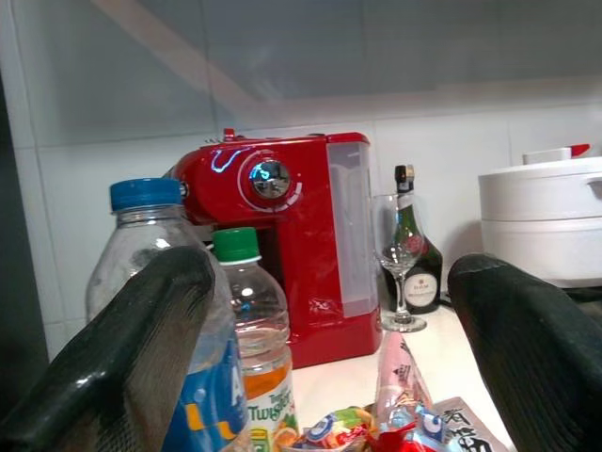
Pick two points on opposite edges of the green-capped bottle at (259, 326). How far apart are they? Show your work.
Real size ~ 13.4 cm
Edges: (240, 227), (281, 432)
Size in the image = sqrt((281 - 240)**2 + (432 - 227)**2) = 209 px
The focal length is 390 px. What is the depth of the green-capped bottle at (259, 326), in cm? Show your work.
Distance from the camera = focal length * real size / size in the image = 390 * 13.4 / 209 = 25.0 cm
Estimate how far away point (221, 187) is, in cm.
43.9
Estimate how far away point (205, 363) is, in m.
0.149
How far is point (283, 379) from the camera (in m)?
0.250
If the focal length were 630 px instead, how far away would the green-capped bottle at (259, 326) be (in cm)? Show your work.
Distance from the camera = focal length * real size / size in the image = 630 * 13.4 / 209 = 40.4 cm
